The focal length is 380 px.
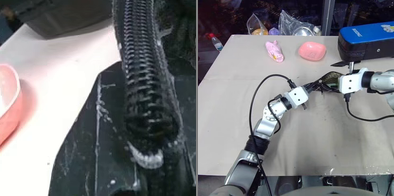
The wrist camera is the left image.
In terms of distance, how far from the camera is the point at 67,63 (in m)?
0.40

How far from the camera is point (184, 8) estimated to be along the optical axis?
0.327 ft

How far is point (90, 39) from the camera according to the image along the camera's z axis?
0.42 meters

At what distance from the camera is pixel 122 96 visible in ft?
0.24

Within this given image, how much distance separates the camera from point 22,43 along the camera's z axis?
21.74 inches

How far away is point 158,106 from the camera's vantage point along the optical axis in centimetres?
6.3

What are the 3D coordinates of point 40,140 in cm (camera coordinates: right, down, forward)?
(-4.6, 3.4, 31.9)

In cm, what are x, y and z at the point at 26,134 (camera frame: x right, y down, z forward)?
(-6.2, 3.1, 34.1)

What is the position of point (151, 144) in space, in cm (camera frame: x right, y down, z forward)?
(0.9, 0.7, 6.2)

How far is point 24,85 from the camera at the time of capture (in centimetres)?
42.4

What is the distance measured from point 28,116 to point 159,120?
30.9 cm

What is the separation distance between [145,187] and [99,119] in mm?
15

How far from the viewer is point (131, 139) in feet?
0.21

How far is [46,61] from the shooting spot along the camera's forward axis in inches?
17.41
